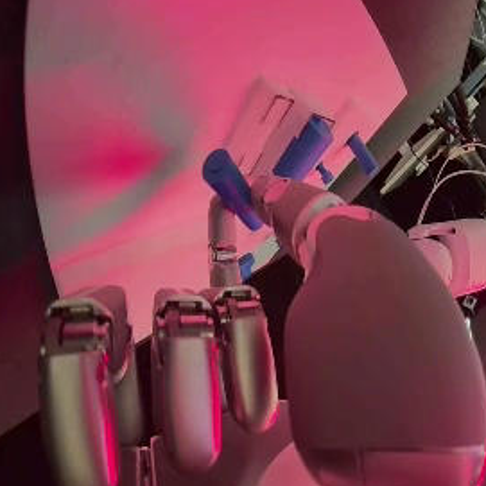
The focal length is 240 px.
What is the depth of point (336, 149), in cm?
26.0
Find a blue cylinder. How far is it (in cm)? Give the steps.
Location: (314, 138)
Opposite edges: (293, 142), (318, 162)
Apparent size = √((318 - 293)² + (162 - 142)²) = 32 px
Actual size ≈ 2.2 cm
Distance from the camera = focal length × actual size / apparent size = 240 × 2.2 / 32 = 16.5 cm
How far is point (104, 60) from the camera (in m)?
0.061
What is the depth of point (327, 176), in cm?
25.8
